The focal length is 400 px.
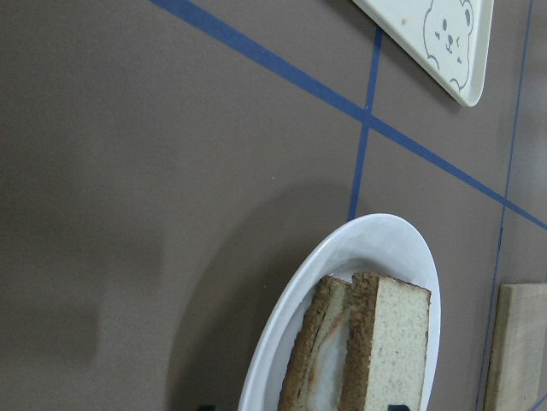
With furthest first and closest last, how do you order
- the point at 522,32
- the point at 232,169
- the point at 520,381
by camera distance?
the point at 520,381 > the point at 522,32 > the point at 232,169

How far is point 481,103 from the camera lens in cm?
47.1

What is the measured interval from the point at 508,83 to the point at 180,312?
1.799 feet

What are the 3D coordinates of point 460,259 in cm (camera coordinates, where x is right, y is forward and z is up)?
(21.9, 46.7, -6.0)

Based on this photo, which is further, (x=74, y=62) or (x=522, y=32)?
(x=522, y=32)

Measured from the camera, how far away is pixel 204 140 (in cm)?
19.3

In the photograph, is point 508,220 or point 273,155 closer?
point 273,155

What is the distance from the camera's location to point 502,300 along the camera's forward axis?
1.949 ft

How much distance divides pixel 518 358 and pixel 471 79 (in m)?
0.483

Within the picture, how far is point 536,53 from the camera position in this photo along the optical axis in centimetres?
63.5

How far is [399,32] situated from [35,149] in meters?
0.265

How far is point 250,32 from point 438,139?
253 millimetres

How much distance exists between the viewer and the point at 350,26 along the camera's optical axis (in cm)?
27.0

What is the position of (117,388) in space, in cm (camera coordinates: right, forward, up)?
(-6.8, 17.1, -7.8)

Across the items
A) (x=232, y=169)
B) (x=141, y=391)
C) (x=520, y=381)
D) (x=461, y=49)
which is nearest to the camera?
(x=141, y=391)

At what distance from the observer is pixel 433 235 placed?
0.403 m

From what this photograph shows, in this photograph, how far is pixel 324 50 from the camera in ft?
0.828

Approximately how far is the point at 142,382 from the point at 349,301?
0.416 ft

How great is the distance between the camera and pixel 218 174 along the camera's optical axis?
0.200 meters

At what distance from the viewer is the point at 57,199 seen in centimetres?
14.8

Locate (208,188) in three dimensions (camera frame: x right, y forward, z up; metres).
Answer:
(-0.033, 0.197, 0.009)

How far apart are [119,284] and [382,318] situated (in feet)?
0.479

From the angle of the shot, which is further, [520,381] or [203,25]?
[520,381]
